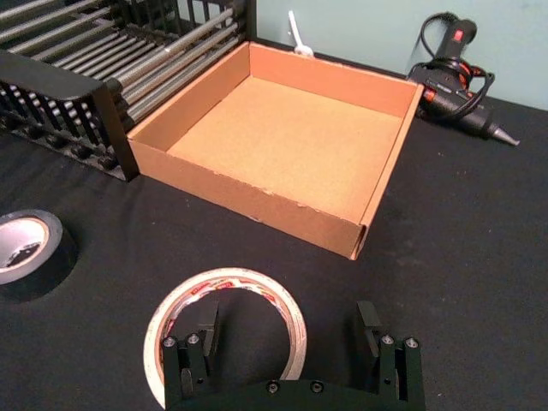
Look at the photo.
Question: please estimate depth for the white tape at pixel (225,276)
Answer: 8.8 inches

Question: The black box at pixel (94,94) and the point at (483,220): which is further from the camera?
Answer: the point at (483,220)

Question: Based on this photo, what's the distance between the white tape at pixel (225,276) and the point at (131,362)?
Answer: 2.9 inches

